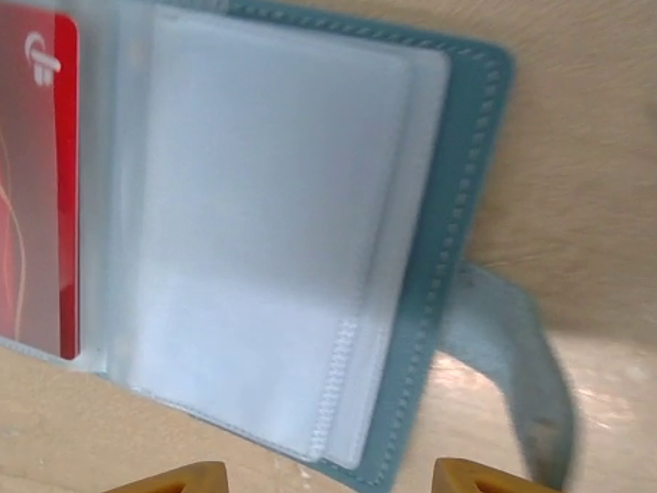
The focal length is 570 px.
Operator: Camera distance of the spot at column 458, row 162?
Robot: 11.3 cm
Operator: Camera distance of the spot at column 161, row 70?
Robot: 12.5 cm
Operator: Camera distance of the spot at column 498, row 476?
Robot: 8.2 cm
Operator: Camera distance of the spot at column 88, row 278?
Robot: 14.5 cm
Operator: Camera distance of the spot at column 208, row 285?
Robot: 13.5 cm
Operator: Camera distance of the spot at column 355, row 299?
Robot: 12.5 cm
